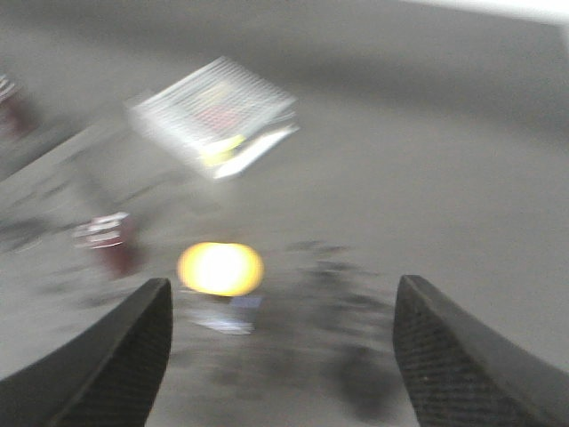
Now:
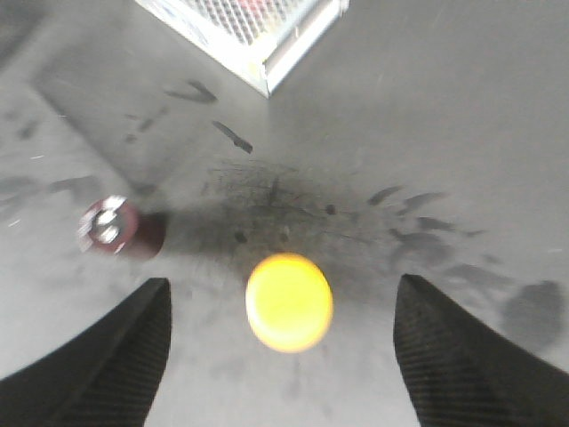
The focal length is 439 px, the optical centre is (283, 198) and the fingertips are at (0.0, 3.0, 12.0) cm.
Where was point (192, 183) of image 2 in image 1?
[161, 231]
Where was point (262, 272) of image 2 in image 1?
[209, 253]
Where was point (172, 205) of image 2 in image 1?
[143, 245]
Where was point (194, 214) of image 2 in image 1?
[158, 251]
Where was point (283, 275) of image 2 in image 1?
[225, 255]
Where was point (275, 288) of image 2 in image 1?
[218, 263]
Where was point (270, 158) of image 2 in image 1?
[224, 219]
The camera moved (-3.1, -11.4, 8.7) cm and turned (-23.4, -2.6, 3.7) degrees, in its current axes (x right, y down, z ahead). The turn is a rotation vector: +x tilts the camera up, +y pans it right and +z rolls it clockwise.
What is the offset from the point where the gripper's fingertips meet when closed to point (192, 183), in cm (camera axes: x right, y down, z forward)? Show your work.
In image 1: (161, 231)
Lens distortion: small
With the camera's turn undone = (161, 231) rotated by (23.4, 2.6, -3.7) degrees = (173, 55)
Shift in y = 55 - 183 = -128 px
Pixels from centre = 55 - 198 = -143 px
Depth = (focal length * move down - pixels from centre * move ahead) / shift = (439 * (-11.4) - (-143) * 8.7) / (-128) = (-5004.6 - (-1244.1)) / (-128) = -3760.5 / (-128) = 29.4 cm
Right of the camera = (x - centre x) * depth / focal length = (192 - 283) * 29.4 / 439 = -6.1 cm
Down from the camera = (y - centre y) * depth / focal length = (183 - 198) * 29.4 / 439 = -1.0 cm
From the fingertips = (right, down, depth) - fingertips = (-6.1, -1.0, 29.4) - (0.0, 3.0, 12.0) = (-6.1, -4.0, 17.4) cm
Would the fingertips close on that exact spot? no
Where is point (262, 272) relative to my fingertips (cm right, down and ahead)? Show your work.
In image 1: (209, 253)
Lens distortion: small
With the camera's turn undone = (209, 253) rotated by (23.4, 2.6, -3.7) degrees = (225, 75)
Shift in y = 75 - 272 = -197 px
Pixels from centre = 75 - 198 = -123 px
Depth = (focal length * move down - pixels from centre * move ahead) / shift = (439 * (-11.4) - (-123) * 8.7) / (-197) = (-5004.6 - (-1070.1)) / (-197) = -3934.5 / (-197) = 20.0 cm
Right of the camera = (x - centre x) * depth / focal length = (262 - 283) * 20.0 / 439 = -1.0 cm
Down from the camera = (y - centre y) * depth / focal length = (272 - 198) * 20.0 / 439 = 3.4 cm
From the fingertips = (right, down, depth) - fingertips = (-1.0, 3.4, 20.0) - (0.0, 3.0, 12.0) = (-1.0, 0.4, 8.0) cm
Would the fingertips close on that exact spot? no
